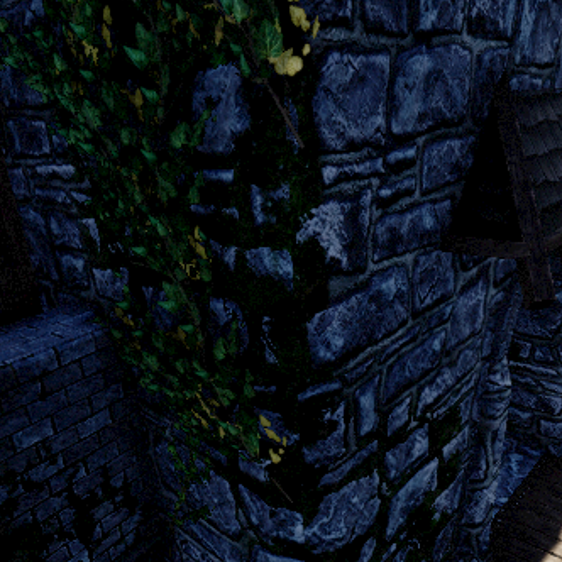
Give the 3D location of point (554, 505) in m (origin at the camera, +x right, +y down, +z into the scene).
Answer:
(4.14, 3.43, 7.97)

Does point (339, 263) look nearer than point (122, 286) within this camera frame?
Yes

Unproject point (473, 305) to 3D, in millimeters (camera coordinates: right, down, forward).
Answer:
(1904, 287, 5528)

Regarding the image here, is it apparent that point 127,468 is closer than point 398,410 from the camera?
No

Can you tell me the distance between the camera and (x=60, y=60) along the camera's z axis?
13.2ft

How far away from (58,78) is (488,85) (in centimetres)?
349

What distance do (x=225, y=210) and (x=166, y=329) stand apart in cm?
134

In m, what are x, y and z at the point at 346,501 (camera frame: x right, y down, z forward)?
(0.54, 1.86, 4.32)

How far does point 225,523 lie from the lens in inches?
184

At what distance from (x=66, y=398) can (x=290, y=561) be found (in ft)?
7.81

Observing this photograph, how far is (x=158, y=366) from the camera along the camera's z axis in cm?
440

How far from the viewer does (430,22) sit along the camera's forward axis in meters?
4.03

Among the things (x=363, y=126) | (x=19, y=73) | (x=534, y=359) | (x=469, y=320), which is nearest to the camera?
(x=363, y=126)

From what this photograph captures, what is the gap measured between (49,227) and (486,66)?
4.15 meters

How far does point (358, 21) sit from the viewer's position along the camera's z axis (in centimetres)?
344

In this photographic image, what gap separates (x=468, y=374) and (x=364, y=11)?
3.77 metres

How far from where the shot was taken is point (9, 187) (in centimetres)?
494

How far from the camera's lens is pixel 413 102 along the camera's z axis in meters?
4.05

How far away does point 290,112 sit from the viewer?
3.17 m

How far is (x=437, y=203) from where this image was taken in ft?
15.0

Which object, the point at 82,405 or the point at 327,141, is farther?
the point at 82,405

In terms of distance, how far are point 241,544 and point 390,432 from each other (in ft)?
5.53

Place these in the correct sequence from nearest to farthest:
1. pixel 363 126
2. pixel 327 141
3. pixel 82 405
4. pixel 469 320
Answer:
pixel 327 141 → pixel 363 126 → pixel 82 405 → pixel 469 320
